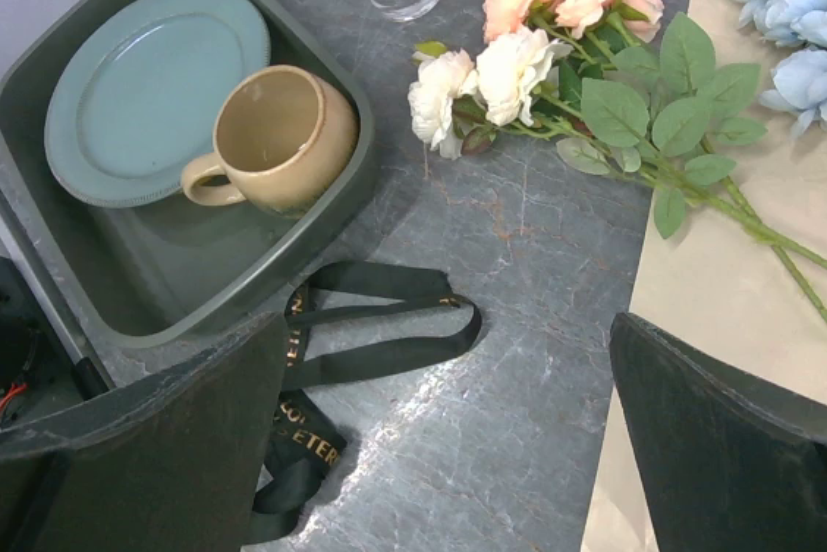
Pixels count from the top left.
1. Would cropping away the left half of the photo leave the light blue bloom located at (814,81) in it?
yes
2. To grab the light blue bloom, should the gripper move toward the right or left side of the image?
right
